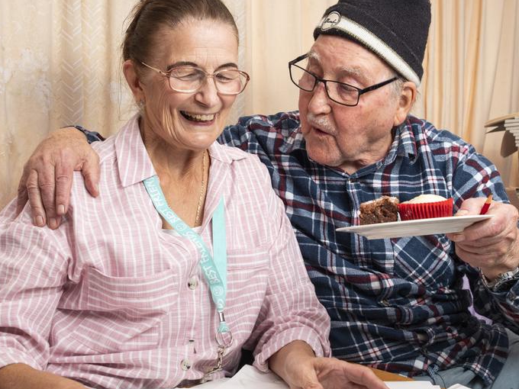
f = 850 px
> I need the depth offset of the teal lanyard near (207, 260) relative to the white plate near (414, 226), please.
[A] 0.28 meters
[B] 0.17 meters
B
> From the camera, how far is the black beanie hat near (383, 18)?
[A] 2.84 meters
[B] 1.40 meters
B
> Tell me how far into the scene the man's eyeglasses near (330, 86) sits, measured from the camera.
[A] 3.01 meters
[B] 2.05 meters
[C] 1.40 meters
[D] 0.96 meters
C
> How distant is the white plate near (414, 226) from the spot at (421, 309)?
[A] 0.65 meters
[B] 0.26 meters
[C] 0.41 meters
C
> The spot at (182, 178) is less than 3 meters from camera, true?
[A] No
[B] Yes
B
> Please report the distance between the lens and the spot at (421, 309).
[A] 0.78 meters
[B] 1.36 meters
B
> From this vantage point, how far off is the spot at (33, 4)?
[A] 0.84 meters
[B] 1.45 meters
B
